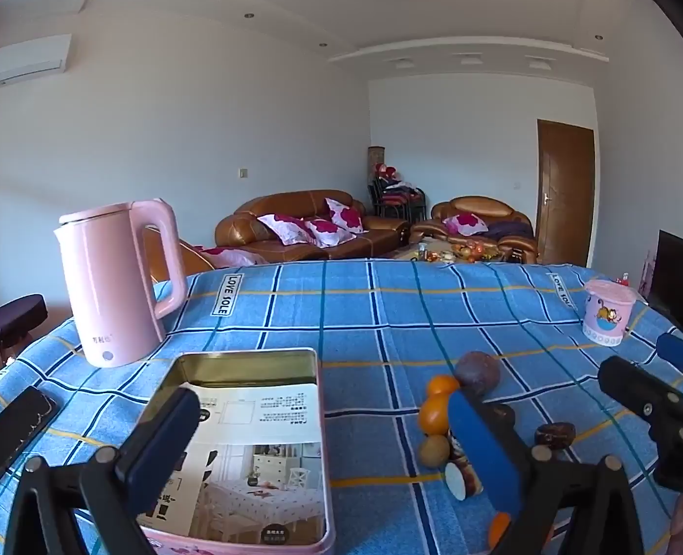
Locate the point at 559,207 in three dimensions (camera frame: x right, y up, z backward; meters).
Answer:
(3.059, 1.057, -3.294)

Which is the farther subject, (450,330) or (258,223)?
(258,223)

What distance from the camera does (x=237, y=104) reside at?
2.441 meters

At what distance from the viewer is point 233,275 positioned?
497 millimetres

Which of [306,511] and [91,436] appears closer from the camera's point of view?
[306,511]

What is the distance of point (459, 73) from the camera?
11.278ft

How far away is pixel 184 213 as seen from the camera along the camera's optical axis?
2.231m

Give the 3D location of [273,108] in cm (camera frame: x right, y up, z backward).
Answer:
(-69.7, 184.5, -281.3)

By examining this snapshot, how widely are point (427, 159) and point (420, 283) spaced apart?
4.201 m

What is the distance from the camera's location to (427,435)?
22.9cm

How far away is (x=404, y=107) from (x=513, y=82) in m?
1.779

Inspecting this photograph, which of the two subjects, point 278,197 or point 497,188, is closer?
point 278,197

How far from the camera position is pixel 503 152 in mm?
3503

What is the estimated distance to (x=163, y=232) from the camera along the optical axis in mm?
347

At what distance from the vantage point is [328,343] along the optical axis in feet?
1.235

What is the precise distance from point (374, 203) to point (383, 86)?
6.760 feet

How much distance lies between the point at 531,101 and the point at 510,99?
32.7 cm

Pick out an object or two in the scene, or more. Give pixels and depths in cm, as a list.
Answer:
- blue checked tablecloth [429, 313]: 42.9 cm
- open tin [253, 362]: 28.7 cm
